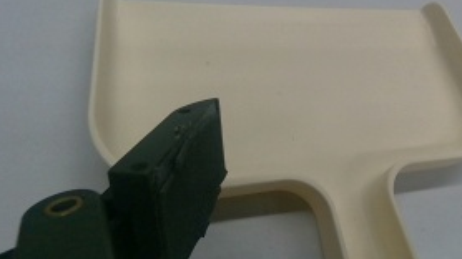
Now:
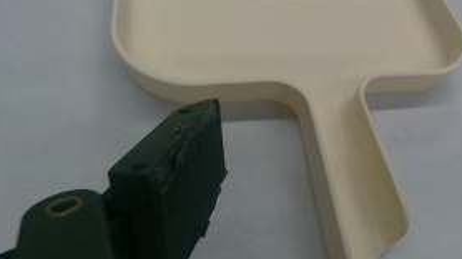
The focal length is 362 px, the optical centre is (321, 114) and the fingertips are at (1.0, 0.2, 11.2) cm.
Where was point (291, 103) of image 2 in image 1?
[306, 196]
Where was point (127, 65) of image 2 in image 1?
[106, 162]
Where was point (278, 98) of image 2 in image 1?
[290, 190]
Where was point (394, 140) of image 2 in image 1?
[422, 231]
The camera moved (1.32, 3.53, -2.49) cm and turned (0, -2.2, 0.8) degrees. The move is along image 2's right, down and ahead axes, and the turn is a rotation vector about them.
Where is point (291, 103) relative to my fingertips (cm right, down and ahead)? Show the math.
In image 1: (306, 196)
Lens distortion: small
With the camera's turn undone = (306, 196) rotated by (0, 2.2, -0.8) degrees = (321, 196)
Parallax in y = 196 - 103 = 93 px
Pixels from centre = 196 - 114 = 82 px
Depth = (focal length · move down - pixels from centre · move ahead) / parallax = (362 · 3.53 - 82 · (-2.49)) / 93 = (1277.86 - (-204.18)) / 93 = 1482.04 / 93 = 15.9 cm
Right of the camera = (x - centre x) · depth / focal length = (291 - 321) · 15.9 / 362 = -1.3 cm
Down from the camera = (y - centre y) · depth / focal length = (103 - 114) · 15.9 / 362 = -0.5 cm
Offset = (right, down, depth) - fingertips = (-1.3, -0.5, 15.9) - (1.0, 0.2, 11.2) = (-2.3, -0.7, 4.7) cm
Would closing now pinch that exact spot? no
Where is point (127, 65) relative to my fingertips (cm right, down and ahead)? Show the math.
In image 1: (106, 162)
Lens distortion: small
With the camera's turn undone = (106, 162) rotated by (0, 2.2, -0.8) degrees = (125, 164)
Parallax in y = 164 - 65 = 99 px
Pixels from centre = 164 - 114 = 50 px
Depth = (focal length · move down - pixels from centre · move ahead) / parallax = (362 · 3.53 - 50 · (-2.49)) / 99 = (1277.86 - (-124.5)) / 99 = 1402.36 / 99 = 14.2 cm
Right of the camera = (x - centre x) · depth / focal length = (127 - 321) · 14.2 / 362 = -7.6 cm
Down from the camera = (y - centre y) · depth / focal length = (65 - 114) · 14.2 / 362 = -1.9 cm
Offset = (right, down, depth) - fingertips = (-7.6, -1.9, 14.2) - (1.0, 0.2, 11.2) = (-8.6, -2.1, 3.0) cm
Would closing now pinch that exact spot? no
